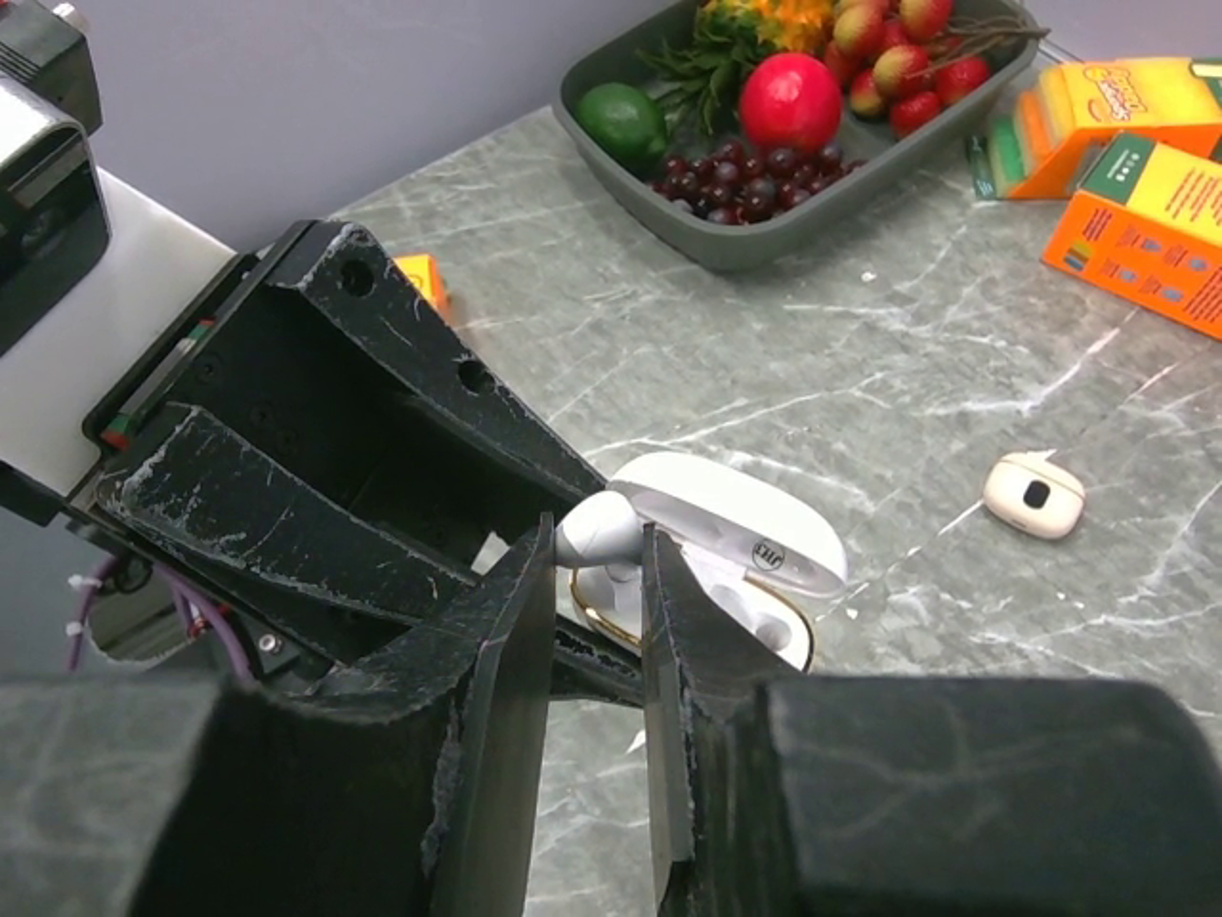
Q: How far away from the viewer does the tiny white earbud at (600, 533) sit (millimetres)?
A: 144
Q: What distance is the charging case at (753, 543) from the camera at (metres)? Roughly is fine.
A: 0.16
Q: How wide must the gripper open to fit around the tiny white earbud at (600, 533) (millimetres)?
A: 17
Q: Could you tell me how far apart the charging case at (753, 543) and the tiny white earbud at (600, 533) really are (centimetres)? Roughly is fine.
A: 4
